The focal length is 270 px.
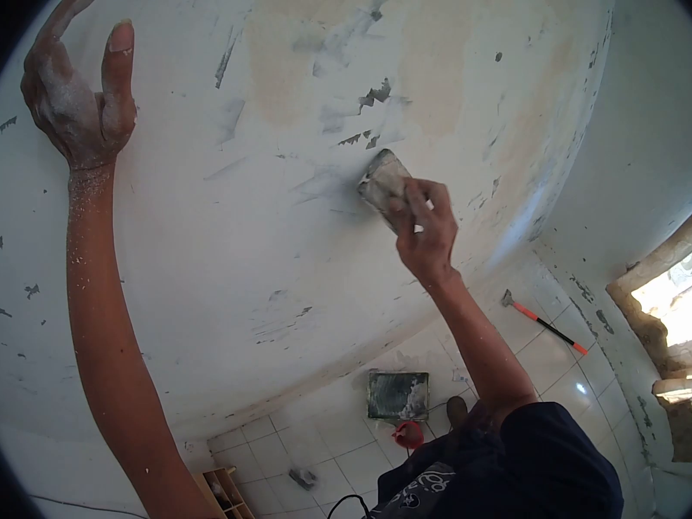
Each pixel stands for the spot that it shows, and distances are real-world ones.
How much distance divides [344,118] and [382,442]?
4.721ft

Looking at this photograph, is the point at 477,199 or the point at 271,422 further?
the point at 271,422

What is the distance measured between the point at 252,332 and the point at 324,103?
457mm

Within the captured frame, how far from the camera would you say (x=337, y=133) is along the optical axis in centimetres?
26.8

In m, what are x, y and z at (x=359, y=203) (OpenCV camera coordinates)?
(0.018, -0.078, 0.367)

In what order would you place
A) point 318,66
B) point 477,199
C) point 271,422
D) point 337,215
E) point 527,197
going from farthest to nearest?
1. point 271,422
2. point 527,197
3. point 477,199
4. point 337,215
5. point 318,66

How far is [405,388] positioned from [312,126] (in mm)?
1382

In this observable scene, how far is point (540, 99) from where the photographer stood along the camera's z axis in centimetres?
34.4

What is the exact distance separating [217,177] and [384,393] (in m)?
1.38

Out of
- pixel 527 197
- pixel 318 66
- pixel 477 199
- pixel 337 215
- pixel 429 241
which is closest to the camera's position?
pixel 318 66

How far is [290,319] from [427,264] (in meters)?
0.35

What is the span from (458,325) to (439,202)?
17.1 cm

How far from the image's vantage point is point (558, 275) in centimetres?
119.0

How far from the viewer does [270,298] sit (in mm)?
451

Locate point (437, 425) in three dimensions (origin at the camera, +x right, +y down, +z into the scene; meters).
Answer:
(0.471, 0.885, 1.151)

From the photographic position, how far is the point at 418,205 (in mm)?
307

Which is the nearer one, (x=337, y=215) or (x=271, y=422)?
(x=337, y=215)

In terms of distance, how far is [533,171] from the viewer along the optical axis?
57.8 cm

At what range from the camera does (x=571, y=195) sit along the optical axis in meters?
0.79

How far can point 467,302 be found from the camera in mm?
334

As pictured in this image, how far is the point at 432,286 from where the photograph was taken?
0.34m

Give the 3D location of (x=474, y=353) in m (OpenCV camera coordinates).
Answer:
(0.182, 0.135, 0.331)

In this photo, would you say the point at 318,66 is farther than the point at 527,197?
No
